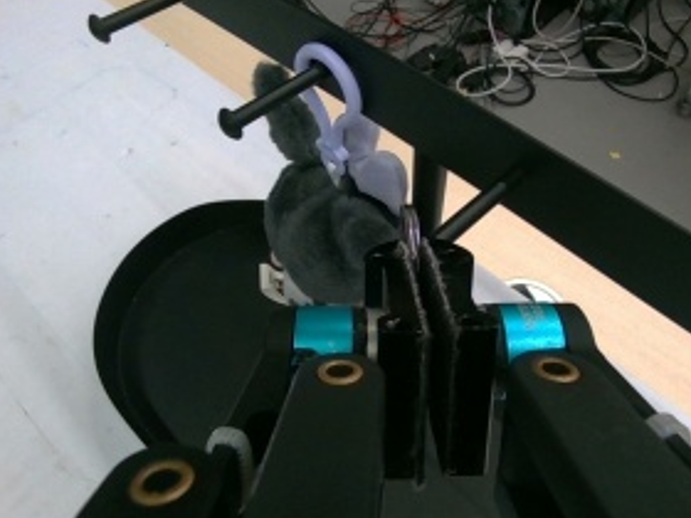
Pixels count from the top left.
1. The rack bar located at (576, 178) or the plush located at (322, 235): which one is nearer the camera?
the rack bar
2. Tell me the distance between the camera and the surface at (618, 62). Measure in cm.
~138.6 cm
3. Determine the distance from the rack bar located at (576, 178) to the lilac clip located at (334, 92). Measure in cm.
~7.9 cm
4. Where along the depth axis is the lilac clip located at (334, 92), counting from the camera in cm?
~16.7 cm
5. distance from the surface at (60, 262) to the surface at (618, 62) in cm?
~146.7 cm
